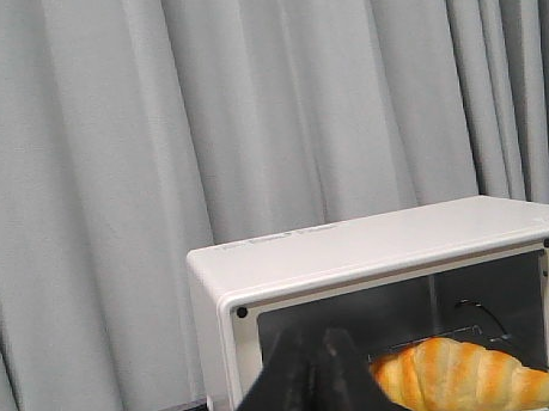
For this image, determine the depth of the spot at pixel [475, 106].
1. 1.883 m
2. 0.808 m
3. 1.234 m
2. 0.808 m
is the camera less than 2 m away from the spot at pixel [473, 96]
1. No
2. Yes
2. Yes
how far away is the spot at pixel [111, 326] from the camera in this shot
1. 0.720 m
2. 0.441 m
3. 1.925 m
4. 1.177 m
1. 0.720 m
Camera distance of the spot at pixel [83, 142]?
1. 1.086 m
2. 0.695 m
2. 0.695 m
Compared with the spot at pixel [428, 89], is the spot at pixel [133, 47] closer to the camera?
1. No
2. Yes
2. Yes
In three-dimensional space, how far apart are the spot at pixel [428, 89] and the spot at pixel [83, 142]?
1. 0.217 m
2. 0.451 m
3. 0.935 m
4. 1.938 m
2. 0.451 m
